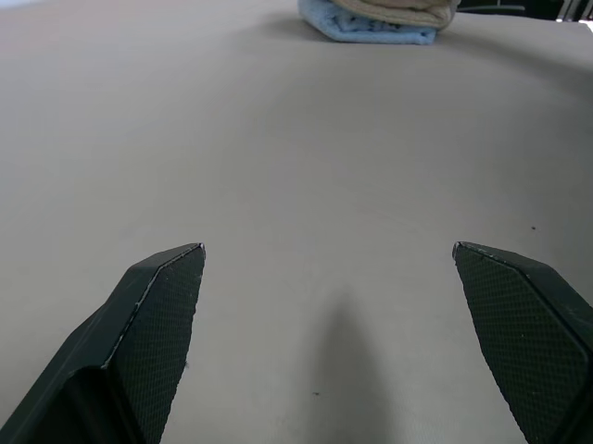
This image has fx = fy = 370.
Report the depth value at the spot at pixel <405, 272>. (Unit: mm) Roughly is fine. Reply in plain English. About 147 mm from the camera.
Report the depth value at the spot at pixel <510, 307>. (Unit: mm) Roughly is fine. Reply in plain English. About 76 mm from the camera.
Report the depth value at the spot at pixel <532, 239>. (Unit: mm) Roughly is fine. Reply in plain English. About 166 mm from the camera.
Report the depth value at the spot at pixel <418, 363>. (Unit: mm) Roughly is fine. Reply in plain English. About 118 mm from the camera.
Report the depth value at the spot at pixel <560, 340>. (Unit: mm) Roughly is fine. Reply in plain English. About 62 mm from the camera.
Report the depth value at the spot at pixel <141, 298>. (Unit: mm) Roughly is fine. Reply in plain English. About 67 mm from the camera.
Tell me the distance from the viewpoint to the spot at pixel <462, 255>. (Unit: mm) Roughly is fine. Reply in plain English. 98 mm or so.
